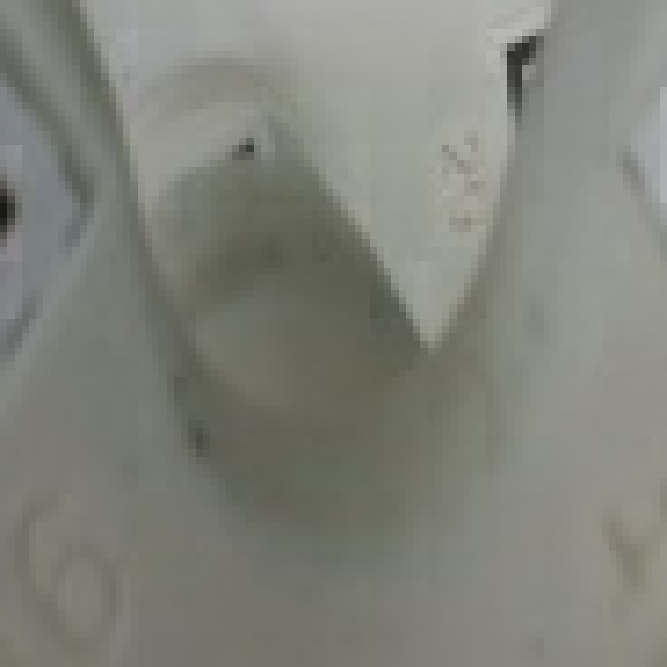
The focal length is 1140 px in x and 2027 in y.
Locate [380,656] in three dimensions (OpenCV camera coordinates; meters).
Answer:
(0.003, 0.010, 0.064)

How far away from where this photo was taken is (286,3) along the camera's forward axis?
18.3 cm

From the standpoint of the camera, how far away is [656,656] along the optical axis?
6.5 centimetres

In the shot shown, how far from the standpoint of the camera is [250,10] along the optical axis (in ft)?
0.60

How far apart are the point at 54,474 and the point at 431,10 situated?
138 mm

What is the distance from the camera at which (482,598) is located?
0.06m

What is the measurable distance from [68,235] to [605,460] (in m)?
0.03

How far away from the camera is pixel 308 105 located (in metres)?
0.19

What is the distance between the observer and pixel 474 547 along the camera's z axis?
6.3cm

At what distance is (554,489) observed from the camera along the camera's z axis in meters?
0.06

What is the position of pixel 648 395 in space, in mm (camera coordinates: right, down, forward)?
(16, 2, 61)

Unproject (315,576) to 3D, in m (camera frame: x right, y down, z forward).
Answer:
(-0.001, 0.007, 0.062)

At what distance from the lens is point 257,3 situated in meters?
0.18

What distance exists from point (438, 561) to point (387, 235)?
129 mm

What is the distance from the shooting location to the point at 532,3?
0.622ft
